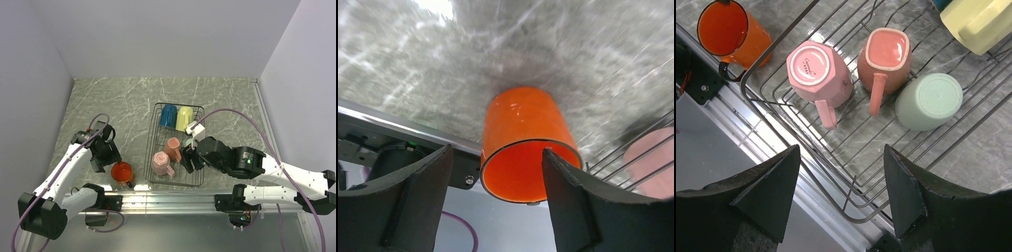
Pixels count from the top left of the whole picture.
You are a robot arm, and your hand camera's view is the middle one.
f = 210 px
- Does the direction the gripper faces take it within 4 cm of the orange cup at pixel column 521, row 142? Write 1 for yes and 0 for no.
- 1
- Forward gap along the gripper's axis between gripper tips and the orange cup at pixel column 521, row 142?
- 0.006 m.
